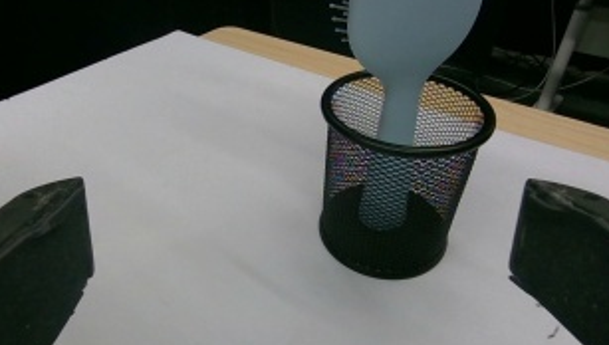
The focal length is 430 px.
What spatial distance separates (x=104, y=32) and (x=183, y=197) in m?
0.740

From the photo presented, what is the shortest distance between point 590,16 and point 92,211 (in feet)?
5.209

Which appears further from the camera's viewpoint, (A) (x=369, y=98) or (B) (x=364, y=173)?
(A) (x=369, y=98)

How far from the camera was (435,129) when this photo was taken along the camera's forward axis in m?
0.272

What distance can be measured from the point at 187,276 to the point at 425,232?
144 millimetres

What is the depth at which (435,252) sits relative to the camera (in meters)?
0.266

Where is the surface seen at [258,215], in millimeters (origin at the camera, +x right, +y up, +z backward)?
(-33, -30, -307)

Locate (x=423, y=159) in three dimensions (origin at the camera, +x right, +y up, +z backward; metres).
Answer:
(0.055, 0.006, -0.210)

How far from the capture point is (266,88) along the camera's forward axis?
1.499 ft

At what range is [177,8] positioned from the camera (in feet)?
3.550

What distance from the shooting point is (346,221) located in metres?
0.255

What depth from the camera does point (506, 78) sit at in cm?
184.7

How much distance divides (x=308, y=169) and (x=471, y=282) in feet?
0.469

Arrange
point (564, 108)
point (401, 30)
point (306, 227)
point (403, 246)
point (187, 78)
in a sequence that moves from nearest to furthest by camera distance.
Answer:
point (401, 30)
point (403, 246)
point (306, 227)
point (187, 78)
point (564, 108)

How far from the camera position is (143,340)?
9.01 inches

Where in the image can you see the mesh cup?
(405, 187)

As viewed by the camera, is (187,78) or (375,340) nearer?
(375,340)

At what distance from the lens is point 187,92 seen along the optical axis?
448 millimetres
